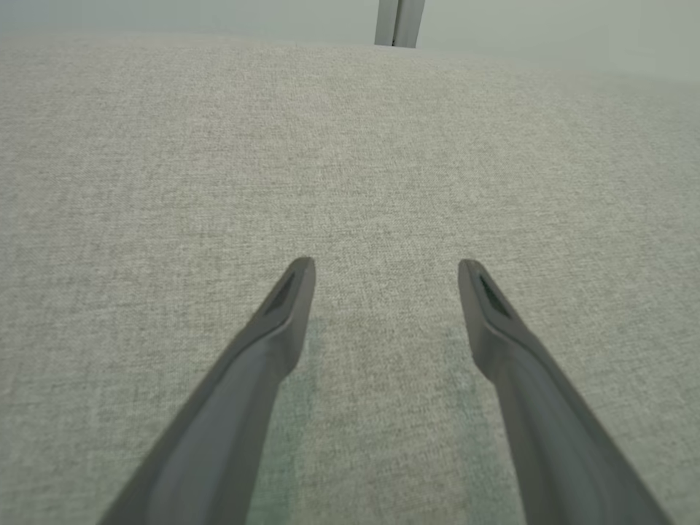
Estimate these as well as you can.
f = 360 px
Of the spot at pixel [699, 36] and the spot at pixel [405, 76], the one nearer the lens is the spot at pixel [405, 76].
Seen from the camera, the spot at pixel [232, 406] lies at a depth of 6.6 cm.
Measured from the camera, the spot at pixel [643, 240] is 16.2 cm away.
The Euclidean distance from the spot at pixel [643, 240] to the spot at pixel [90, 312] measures 23.3 cm.
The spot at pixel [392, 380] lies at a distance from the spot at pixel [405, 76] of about 22.9 cm.
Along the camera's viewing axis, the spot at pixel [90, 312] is 11.9 cm out.
